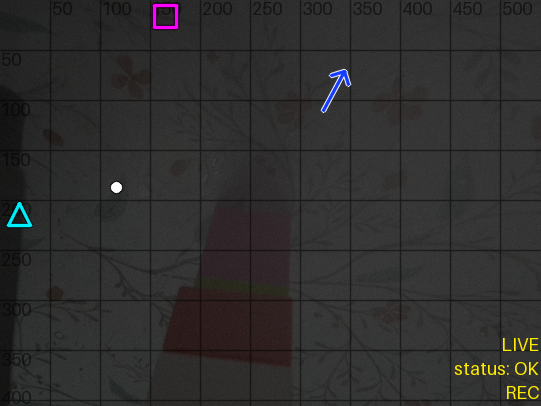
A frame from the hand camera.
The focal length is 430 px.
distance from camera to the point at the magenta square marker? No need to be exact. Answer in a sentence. The point at the magenta square marker sits 137 millimetres from the camera.
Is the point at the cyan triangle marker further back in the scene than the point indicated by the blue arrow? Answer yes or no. No.
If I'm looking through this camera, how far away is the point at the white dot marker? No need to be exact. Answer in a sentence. The distance between the camera and the point at the white dot marker comes out to 174 millimetres.
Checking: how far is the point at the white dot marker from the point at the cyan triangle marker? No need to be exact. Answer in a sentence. The point at the white dot marker and the point at the cyan triangle marker sit about 102 millimetres from each other.
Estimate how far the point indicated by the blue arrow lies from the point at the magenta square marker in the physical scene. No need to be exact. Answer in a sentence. Going straight from the point at the magenta square marker to the point indicated by the blue arrow covers 61 millimetres.
